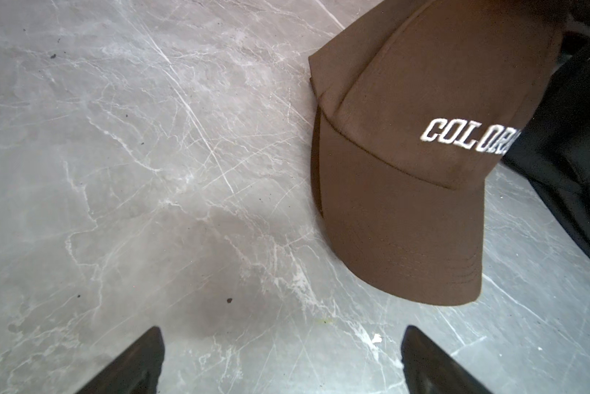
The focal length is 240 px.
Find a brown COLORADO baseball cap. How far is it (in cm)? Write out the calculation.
Position in the image: (415, 156)
Edge pixels: (311, 83), (508, 149)
Size in the image = sqrt((508 - 311)^2 + (149 - 83)^2) = 208 px
True size: about 15.2 cm
Distance = focal length * true size / size in the image = 240 * 15.2 / 208 = 17.5 cm
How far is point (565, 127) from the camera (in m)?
0.205
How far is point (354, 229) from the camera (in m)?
0.190
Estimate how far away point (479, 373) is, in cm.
18.6
